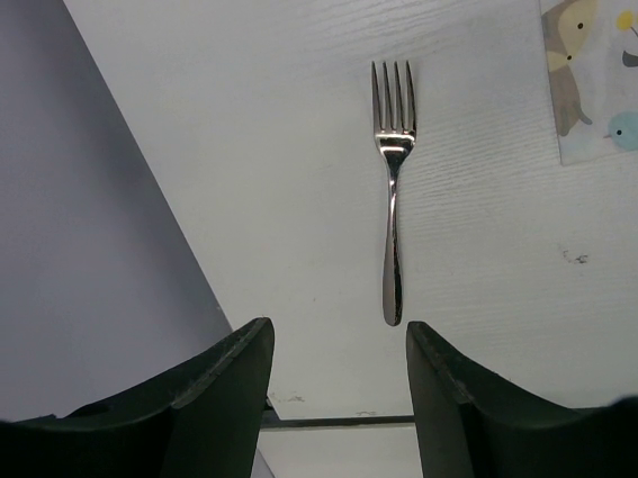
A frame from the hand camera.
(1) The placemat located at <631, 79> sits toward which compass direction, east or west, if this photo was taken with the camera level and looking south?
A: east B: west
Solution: B
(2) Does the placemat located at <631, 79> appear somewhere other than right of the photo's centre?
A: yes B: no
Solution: B
